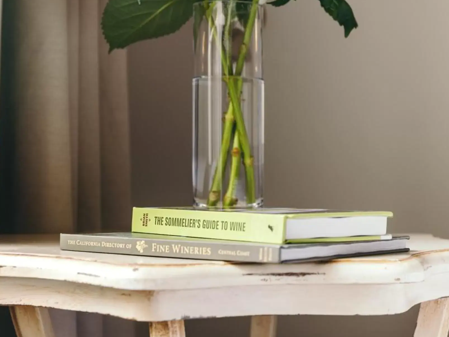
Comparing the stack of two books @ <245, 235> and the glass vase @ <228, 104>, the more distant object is the glass vase.
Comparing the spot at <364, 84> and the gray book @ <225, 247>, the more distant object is the spot at <364, 84>.
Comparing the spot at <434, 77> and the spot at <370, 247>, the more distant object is the spot at <434, 77>.
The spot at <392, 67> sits 65 inches from the camera.
